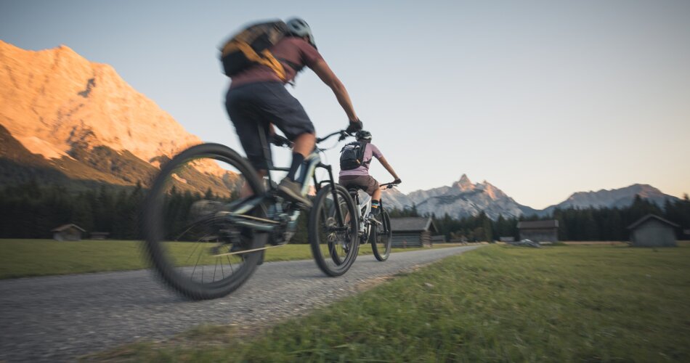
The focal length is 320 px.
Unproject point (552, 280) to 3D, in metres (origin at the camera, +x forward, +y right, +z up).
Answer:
(3.86, 2.49, -1.19)

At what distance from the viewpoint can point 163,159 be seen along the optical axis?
2.44 metres

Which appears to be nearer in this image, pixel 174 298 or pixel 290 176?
pixel 174 298

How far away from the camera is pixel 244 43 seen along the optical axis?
2652 mm

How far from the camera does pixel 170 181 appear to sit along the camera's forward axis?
2.35 metres

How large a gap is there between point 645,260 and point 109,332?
16729 mm

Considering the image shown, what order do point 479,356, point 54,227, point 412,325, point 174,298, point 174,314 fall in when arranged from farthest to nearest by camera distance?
point 54,227, point 174,298, point 174,314, point 412,325, point 479,356

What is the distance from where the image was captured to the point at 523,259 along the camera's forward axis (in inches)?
359

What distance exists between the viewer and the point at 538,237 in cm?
7612

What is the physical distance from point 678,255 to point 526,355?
83.8 ft

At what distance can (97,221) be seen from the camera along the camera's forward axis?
215 feet

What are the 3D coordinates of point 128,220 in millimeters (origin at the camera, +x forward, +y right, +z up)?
(1927, -1301, -233)

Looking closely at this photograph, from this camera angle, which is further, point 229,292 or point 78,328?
point 229,292

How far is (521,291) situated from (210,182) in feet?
9.22

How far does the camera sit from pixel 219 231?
8.32 feet

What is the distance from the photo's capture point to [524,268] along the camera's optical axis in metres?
5.19

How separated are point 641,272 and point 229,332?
29.2 feet

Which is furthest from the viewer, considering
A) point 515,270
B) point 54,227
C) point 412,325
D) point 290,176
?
point 54,227

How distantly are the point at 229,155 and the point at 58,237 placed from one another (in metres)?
64.0

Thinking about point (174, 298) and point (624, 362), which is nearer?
point (624, 362)

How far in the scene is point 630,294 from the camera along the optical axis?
3248 millimetres

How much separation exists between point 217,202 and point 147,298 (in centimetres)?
86

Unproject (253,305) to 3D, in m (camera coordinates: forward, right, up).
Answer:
(2.17, -0.62, -0.84)
